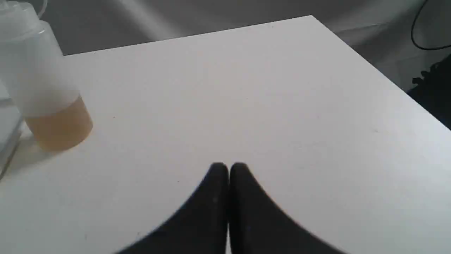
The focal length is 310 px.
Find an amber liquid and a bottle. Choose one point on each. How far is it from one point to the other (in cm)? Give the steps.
Amber liquid: pixel (61, 129), depth ≈ 39.2 cm
Bottle: pixel (43, 91), depth ≈ 36.2 cm
Difference across the image ≈ 4.5 cm
Depth difference = 39.2 - 36.2 = 3.0 cm
Distance = sqrt(difference across the image^2 + depth difference^2) = sqrt(4.5^2 + 3.0^2) = 5.4 cm
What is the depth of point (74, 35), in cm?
100.3
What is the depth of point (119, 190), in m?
0.34
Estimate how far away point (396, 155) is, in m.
0.36
